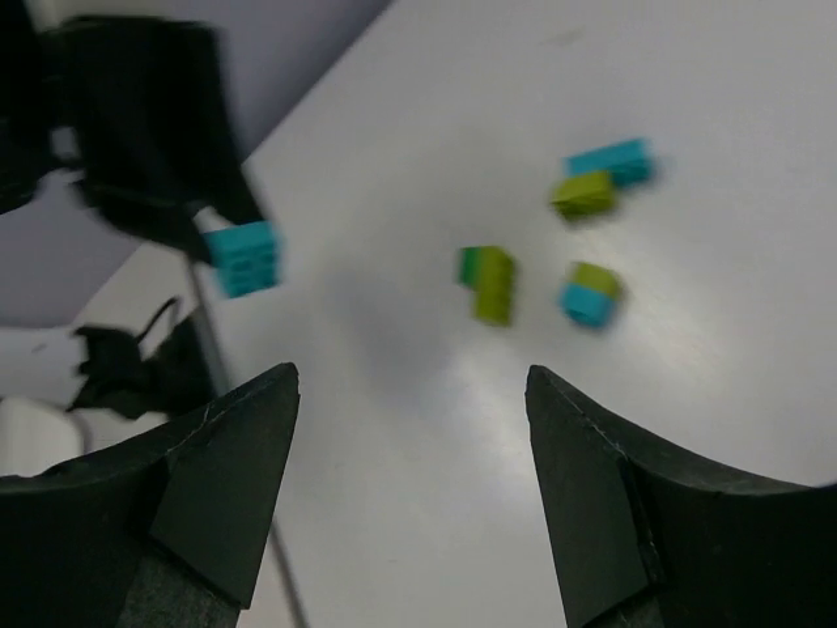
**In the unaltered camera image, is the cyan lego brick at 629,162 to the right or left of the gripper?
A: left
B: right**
B

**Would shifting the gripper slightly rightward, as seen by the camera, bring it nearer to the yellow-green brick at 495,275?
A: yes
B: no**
A

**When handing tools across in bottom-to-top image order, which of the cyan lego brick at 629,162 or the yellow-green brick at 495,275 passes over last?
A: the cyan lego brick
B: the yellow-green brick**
A

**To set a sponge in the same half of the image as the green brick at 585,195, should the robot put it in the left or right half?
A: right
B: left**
A

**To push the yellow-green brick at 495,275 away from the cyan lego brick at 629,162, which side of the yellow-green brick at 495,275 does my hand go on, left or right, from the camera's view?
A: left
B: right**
B

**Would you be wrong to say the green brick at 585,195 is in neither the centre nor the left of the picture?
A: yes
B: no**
B

